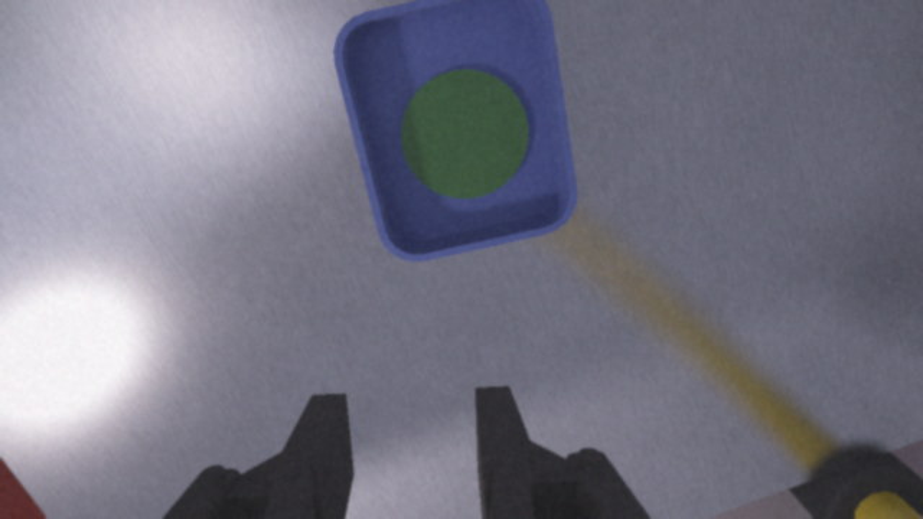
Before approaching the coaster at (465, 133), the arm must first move 24 mm to the right and 36 mm up.
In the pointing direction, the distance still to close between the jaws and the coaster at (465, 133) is 294 mm.
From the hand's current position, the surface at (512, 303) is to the right.
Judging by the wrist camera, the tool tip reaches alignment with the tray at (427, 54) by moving up.
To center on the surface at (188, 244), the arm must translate left.
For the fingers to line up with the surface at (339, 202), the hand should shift 62 mm to the left.
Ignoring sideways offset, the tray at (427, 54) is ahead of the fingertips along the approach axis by 296 mm.
